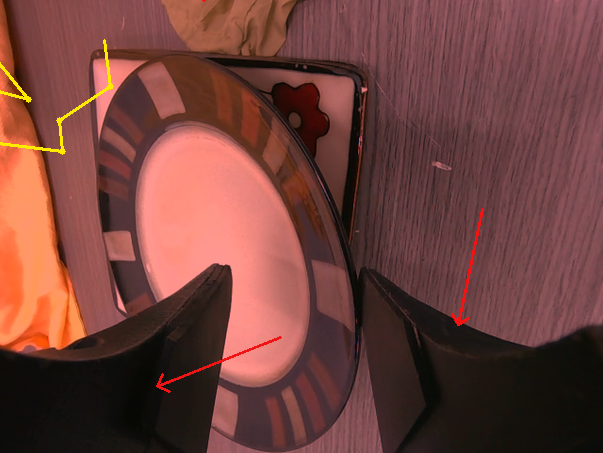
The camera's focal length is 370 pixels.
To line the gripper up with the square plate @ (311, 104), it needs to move 0.8 centimeters right.
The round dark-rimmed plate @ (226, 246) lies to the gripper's left.
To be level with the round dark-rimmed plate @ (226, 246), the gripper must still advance 4.7 centimeters.
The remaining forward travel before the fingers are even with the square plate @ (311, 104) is 7.4 centimeters.
